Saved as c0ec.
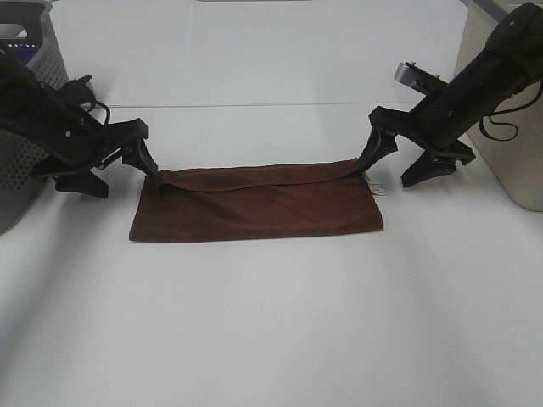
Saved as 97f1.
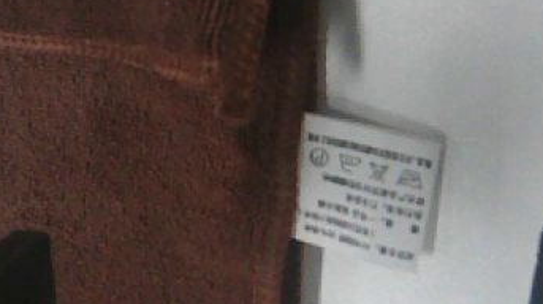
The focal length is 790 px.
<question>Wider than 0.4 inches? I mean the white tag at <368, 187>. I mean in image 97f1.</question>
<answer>yes</answer>
